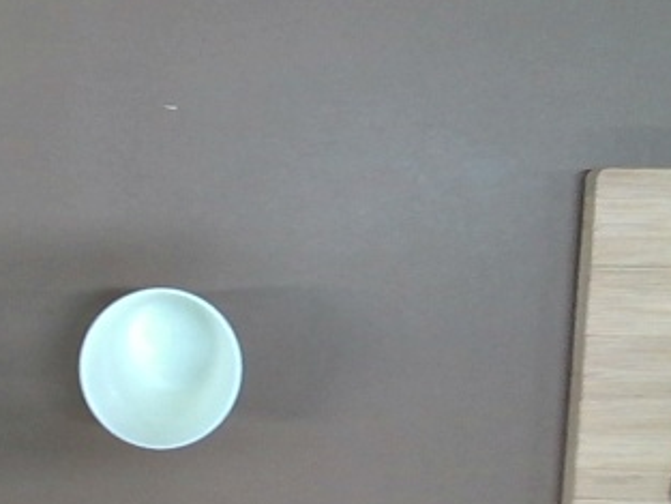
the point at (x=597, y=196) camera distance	47.2 centimetres
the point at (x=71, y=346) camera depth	45.3 centimetres
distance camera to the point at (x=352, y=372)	47.4 centimetres
